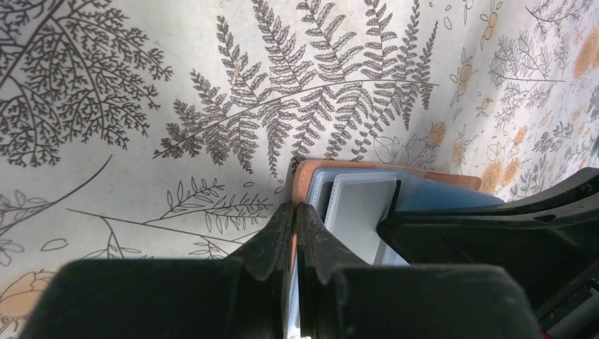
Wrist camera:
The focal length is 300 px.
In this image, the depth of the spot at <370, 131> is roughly 0.166 m.
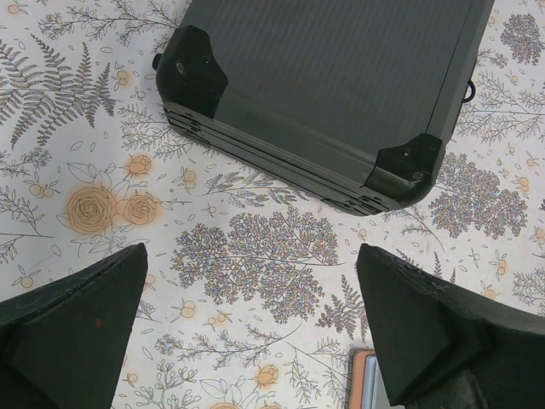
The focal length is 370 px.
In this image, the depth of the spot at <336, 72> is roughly 0.255 m.
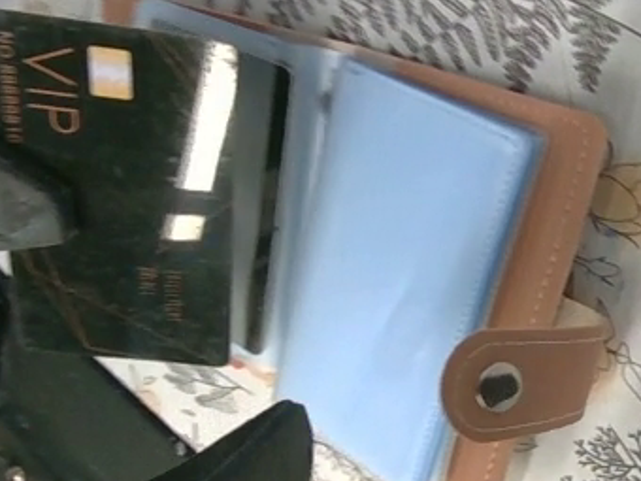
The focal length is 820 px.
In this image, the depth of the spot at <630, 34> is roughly 0.168 m.
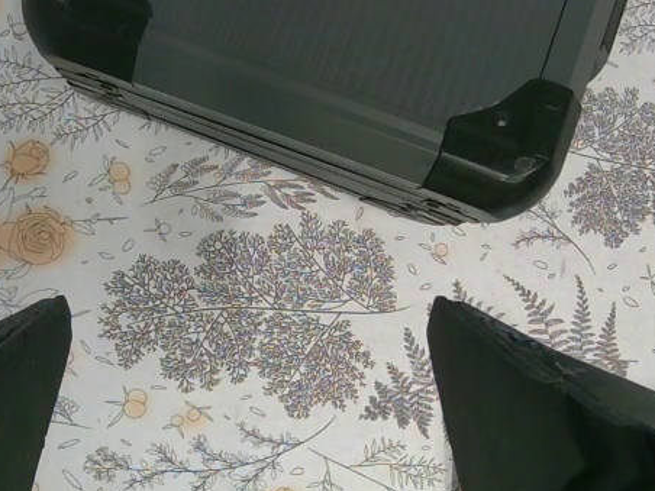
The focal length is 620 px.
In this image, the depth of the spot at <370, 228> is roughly 0.336 m.
